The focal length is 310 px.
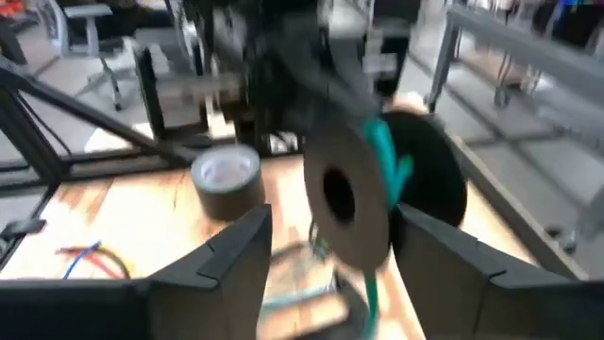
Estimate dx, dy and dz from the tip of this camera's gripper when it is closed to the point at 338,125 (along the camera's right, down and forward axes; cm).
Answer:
(0.4, -3.5, 0.7)

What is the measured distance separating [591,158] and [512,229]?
192.1 centimetres

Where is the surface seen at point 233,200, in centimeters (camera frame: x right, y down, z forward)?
(-9.7, 4.8, 43.8)

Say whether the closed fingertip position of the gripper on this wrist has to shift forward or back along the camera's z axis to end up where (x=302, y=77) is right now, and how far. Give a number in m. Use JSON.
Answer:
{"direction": "forward", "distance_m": 0.048}

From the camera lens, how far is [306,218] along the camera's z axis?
474 mm

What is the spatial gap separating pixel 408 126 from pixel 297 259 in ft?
1.083

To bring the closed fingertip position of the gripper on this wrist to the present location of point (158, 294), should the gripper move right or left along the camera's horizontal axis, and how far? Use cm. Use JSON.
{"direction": "left", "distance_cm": 2.8}

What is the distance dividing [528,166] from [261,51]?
2.048 metres

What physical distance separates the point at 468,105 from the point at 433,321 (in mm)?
2576

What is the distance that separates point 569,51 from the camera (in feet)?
3.694

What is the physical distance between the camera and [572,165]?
1.715 m

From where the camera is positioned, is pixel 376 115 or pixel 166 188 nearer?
pixel 376 115

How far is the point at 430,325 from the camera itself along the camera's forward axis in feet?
0.259

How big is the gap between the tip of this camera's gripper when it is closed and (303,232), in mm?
353

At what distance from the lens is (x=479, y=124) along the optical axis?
6.843 ft

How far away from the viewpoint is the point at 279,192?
20.55 inches

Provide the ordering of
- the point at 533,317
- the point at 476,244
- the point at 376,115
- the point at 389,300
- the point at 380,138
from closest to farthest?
the point at 533,317
the point at 476,244
the point at 380,138
the point at 376,115
the point at 389,300

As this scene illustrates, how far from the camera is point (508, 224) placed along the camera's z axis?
44.5 centimetres

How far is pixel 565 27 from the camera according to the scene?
95.94 inches

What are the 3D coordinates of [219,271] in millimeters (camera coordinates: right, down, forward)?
(-16, 21, 60)

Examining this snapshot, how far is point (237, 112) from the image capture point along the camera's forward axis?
0.615 ft

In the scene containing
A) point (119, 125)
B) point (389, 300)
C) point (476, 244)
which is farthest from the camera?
point (119, 125)

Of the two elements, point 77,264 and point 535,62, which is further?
point 535,62

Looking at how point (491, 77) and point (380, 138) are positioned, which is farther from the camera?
point (491, 77)

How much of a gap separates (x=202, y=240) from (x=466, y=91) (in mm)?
2602

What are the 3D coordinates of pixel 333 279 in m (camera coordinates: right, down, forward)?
(0.041, 0.141, 0.384)
